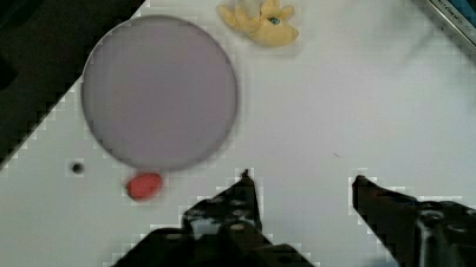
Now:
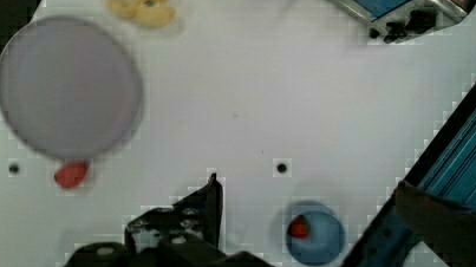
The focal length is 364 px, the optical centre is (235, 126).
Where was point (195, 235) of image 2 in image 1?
on the gripper
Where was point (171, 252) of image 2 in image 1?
on the gripper
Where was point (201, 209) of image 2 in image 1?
on the gripper
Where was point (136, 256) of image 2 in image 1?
on the gripper
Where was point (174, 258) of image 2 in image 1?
on the gripper
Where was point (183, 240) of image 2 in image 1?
on the gripper
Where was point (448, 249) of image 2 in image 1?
on the gripper
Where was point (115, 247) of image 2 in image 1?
on the gripper
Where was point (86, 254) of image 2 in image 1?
on the gripper
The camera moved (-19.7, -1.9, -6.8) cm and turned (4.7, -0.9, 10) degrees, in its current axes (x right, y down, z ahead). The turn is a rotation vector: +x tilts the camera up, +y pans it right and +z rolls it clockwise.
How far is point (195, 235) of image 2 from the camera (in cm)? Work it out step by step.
Same point in image 1: it moves with the camera, so can't triangulate
Estimated depth: about 10.6 cm
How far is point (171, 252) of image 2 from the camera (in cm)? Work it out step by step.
Same point in image 1: it moves with the camera, so can't triangulate
Estimated depth: about 9.6 cm
